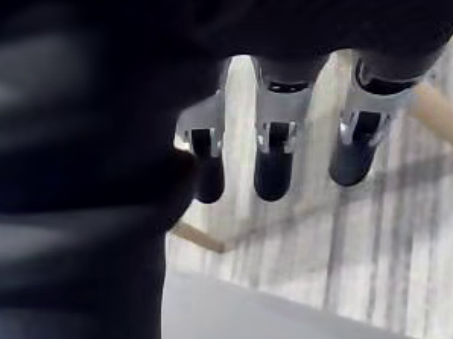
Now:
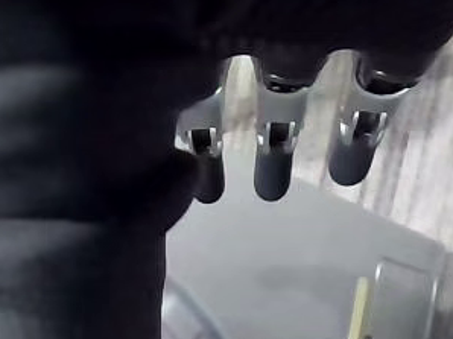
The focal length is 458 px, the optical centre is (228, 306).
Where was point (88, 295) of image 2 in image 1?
on the gripper
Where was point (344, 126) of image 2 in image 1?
on the gripper
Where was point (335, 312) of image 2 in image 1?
out of view
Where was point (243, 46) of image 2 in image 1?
on the gripper
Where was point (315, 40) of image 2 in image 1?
on the gripper
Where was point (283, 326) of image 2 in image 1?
out of view
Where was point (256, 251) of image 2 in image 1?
out of view
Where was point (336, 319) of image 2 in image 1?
out of view
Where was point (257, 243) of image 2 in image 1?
out of view
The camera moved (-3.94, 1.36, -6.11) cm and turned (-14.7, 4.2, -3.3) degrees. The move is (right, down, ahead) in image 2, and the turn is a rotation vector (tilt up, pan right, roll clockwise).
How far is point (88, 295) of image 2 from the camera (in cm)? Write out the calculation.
In image 1: it moves with the camera, so can't triangulate
Depth by eye ≈ 6.0 cm
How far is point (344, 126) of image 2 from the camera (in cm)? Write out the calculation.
In image 1: it moves with the camera, so can't triangulate
Depth by eye ≈ 12.6 cm
